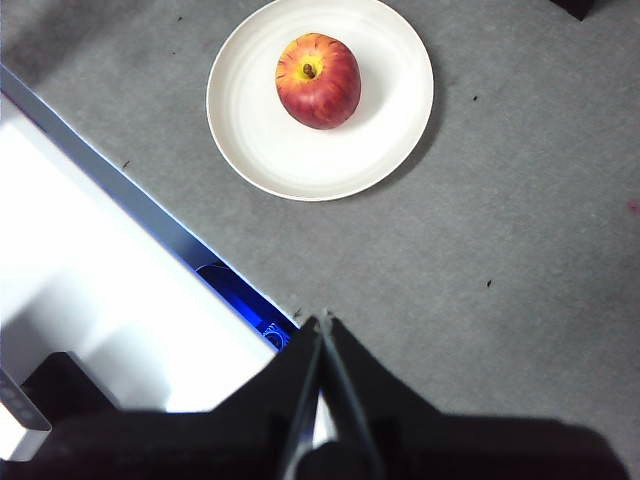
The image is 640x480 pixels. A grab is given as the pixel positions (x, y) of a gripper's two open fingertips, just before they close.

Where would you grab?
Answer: [[269, 102], [371, 73]]

